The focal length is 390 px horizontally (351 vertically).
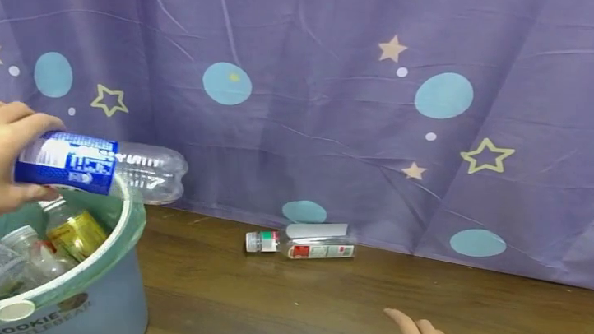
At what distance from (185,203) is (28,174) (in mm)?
510

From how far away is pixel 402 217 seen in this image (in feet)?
2.365

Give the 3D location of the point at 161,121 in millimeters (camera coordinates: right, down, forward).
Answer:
(-234, -88, 649)

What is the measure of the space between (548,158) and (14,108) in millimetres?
638

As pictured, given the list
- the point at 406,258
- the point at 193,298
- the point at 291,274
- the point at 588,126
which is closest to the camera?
the point at 588,126

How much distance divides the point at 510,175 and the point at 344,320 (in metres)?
0.353

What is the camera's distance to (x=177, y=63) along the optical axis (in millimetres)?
561

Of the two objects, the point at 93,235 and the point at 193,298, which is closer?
the point at 93,235

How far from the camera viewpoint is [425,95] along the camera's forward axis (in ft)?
1.836

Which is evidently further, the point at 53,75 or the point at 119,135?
the point at 119,135

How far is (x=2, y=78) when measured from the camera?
18.19 inches

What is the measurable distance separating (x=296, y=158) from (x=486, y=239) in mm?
362

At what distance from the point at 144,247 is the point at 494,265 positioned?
653 mm

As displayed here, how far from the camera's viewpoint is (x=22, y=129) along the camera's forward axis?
0.869 ft

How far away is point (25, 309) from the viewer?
31.1 centimetres

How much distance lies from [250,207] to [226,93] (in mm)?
278

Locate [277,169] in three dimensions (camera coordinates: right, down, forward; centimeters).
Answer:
(-3.7, 0.6, 67.7)

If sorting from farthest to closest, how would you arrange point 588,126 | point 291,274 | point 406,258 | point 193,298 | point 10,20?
point 406,258
point 291,274
point 193,298
point 588,126
point 10,20

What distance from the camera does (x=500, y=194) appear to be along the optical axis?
2.077ft

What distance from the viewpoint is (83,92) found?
61.3cm

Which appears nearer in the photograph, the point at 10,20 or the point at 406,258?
the point at 10,20

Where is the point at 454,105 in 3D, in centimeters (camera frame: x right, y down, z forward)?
(21.2, -9.2, 56.3)

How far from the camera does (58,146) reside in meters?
0.303
